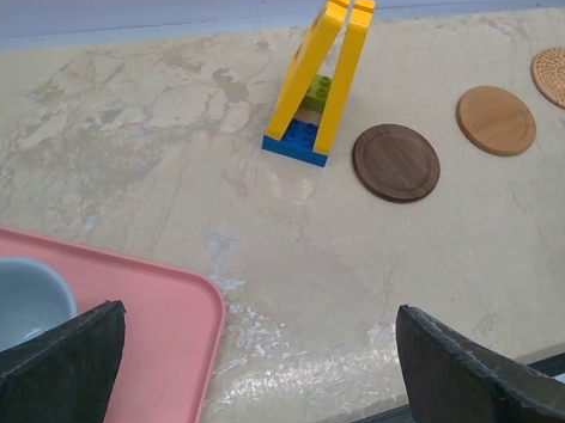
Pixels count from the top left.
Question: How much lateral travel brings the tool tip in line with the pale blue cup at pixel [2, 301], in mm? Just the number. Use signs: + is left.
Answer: 175

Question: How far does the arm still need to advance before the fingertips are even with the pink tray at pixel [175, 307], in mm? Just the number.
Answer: 130

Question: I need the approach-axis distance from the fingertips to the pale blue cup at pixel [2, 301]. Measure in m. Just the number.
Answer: 0.091

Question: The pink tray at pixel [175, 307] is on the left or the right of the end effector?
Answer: left

